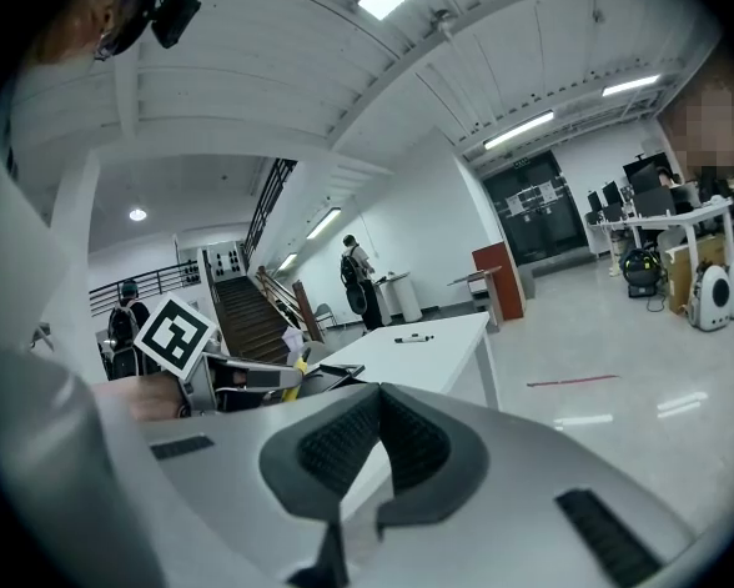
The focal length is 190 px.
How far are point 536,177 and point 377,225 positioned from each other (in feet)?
12.362

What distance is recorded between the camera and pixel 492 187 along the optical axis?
3.580m

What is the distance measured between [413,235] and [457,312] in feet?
4.724

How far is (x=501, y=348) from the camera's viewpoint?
1.610 m

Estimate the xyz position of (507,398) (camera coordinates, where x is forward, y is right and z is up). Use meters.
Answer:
(0.998, 0.950, -0.727)

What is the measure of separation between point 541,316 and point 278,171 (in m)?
5.022

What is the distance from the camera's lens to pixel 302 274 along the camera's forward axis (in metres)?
5.944

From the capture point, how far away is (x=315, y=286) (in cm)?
557.9

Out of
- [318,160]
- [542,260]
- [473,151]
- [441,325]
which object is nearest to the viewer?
[441,325]

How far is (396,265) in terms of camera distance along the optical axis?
3.405 m

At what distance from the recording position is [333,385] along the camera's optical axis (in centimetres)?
35.2

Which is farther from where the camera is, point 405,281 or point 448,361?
point 405,281

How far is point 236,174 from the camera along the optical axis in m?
4.097

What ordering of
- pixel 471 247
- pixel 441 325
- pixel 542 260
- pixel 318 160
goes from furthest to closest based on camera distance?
pixel 542 260 → pixel 471 247 → pixel 318 160 → pixel 441 325

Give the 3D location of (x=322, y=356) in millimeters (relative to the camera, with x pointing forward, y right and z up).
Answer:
(1256, -308, -430)

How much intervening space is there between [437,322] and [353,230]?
355.7 centimetres

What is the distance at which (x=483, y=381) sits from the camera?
2.098ft

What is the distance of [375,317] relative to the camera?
307.4cm

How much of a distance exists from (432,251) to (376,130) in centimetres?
195.6

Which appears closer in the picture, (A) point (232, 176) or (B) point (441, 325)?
(B) point (441, 325)

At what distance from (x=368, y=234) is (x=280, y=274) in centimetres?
335.1

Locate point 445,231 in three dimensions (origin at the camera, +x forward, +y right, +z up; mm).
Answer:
(2607, 1163, 941)

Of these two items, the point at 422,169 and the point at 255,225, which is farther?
the point at 255,225
